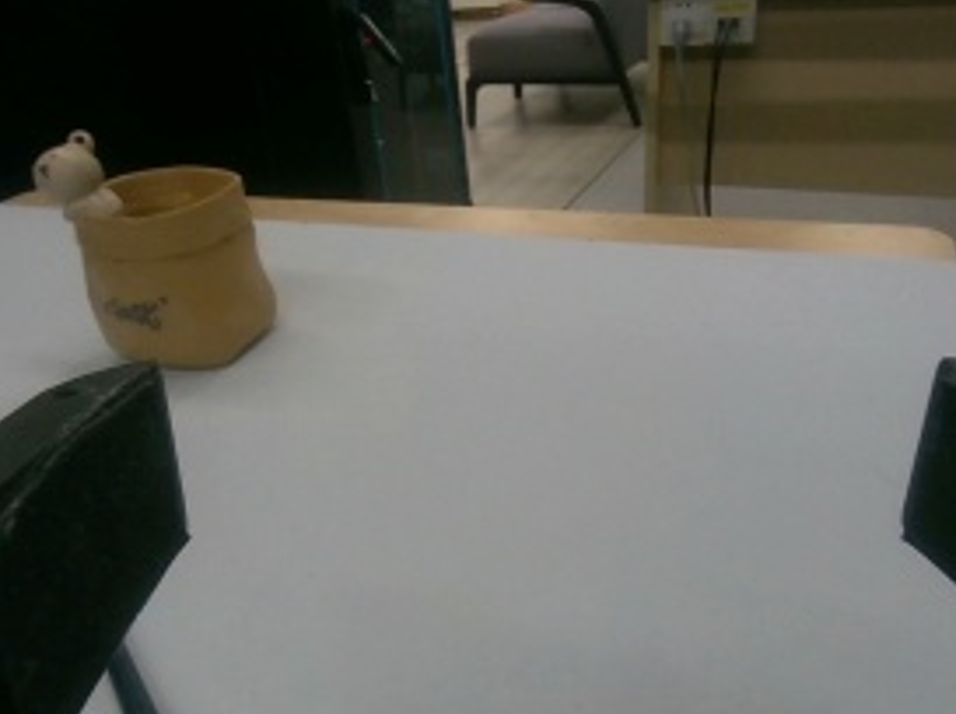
Can you estimate how wide the cup at (183, 306) actually is?
Answer: Something like 79 mm.
